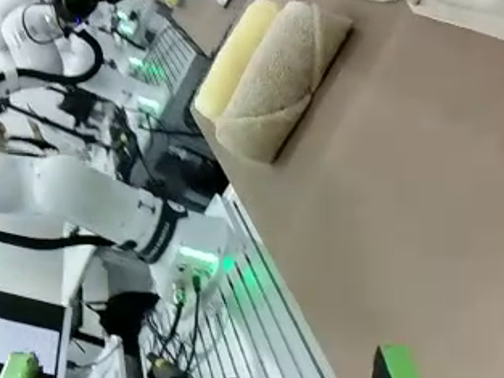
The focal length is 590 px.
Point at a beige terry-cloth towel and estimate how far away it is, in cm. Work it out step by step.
Location: (280, 81)
Edge pixels: (239, 154), (320, 8)
Apparent size = √((320 - 239)² + (154 - 8)²) = 167 px
Real size ≈ 20.8 cm
Depth = focal length × real size / apparent size = 590 × 20.8 / 167 = 73.5 cm
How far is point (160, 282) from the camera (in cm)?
113.6
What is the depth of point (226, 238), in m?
1.14
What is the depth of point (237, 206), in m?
1.17
